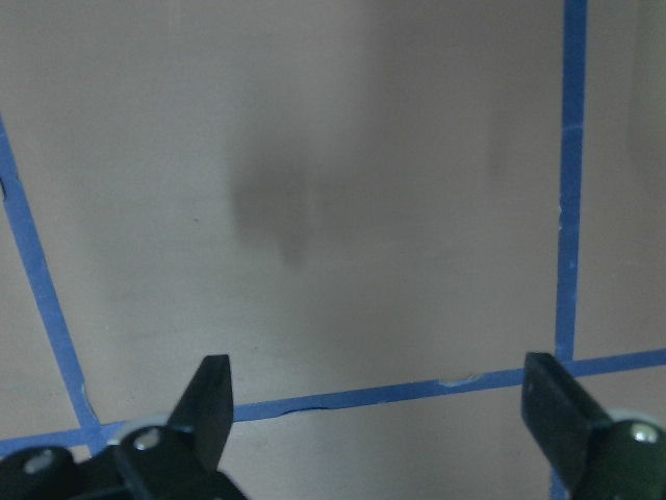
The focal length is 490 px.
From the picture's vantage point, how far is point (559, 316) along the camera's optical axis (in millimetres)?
238

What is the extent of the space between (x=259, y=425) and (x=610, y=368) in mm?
182

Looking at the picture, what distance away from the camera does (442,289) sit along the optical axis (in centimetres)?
23.1

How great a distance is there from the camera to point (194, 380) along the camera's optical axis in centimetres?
12.6

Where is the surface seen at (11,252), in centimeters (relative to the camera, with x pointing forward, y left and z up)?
(21.4, 14.6, -0.2)

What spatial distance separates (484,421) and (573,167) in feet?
0.44

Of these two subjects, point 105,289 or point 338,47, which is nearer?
point 338,47

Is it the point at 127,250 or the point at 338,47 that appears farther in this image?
the point at 127,250

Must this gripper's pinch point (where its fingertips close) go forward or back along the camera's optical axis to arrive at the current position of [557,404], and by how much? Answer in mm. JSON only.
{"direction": "back", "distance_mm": 38}

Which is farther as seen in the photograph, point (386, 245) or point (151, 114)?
point (386, 245)

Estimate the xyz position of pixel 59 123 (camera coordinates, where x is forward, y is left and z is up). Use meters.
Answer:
(0.199, 0.116, 0.051)

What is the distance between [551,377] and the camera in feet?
0.41

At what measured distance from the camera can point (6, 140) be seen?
20.0 cm

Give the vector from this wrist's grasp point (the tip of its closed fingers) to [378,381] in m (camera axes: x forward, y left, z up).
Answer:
(0.085, -0.007, -0.028)

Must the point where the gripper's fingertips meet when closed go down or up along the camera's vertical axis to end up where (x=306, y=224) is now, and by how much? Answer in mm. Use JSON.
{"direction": "up", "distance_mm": 49}

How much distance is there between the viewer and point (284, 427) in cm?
24.9

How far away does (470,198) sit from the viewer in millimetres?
218

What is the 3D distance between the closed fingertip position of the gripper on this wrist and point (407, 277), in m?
0.08

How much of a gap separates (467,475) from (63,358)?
0.21 metres

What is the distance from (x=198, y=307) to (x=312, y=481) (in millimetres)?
115

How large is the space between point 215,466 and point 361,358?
123 millimetres

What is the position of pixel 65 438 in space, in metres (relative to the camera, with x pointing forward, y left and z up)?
(0.244, 0.139, -0.095)

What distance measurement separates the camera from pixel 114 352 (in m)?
0.23

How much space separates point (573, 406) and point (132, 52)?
0.20 meters

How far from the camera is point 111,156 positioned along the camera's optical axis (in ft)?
0.67
